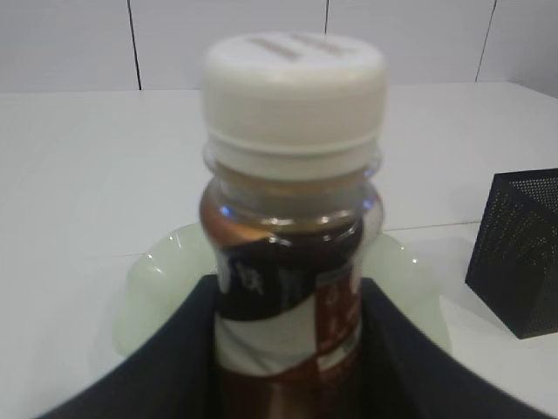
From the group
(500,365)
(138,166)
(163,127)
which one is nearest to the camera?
(500,365)

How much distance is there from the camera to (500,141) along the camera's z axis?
0.701 metres

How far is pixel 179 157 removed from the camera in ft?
2.030

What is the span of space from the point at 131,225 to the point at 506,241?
355mm

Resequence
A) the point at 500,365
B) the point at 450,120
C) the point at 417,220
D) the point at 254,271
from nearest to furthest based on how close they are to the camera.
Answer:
the point at 254,271 < the point at 500,365 < the point at 417,220 < the point at 450,120

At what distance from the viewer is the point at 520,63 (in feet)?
3.374

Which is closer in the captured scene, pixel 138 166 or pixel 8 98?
pixel 138 166

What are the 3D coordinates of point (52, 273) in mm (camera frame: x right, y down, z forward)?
(-202, 70, 386)

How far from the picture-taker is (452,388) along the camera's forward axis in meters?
0.069

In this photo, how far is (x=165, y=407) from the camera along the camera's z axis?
6.3cm

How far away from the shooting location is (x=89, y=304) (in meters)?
0.352

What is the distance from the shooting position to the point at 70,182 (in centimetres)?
54.3

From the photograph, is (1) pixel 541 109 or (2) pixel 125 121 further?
(1) pixel 541 109

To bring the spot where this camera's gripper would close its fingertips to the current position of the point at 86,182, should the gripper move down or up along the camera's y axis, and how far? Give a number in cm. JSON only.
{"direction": "up", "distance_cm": 4.9}

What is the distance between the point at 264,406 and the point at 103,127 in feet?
2.344

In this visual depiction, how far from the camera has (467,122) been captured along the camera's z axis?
2.572ft

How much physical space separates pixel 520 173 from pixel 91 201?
1.446ft

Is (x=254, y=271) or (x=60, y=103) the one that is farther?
(x=60, y=103)

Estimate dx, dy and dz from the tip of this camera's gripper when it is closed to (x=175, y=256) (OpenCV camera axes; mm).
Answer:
(-84, 16, 216)

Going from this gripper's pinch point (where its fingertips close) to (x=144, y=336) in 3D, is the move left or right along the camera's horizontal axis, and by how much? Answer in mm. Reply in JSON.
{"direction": "left", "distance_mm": 86}

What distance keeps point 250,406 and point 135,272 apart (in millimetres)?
241

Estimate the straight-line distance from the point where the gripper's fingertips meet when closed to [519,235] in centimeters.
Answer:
26.2

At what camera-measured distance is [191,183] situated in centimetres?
54.6

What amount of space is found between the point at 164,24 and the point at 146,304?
706mm

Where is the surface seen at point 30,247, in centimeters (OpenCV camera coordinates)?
(-24.2, 5.0, 42.0)

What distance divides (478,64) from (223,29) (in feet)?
1.952

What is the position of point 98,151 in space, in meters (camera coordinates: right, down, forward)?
(-0.264, -0.064, 0.630)
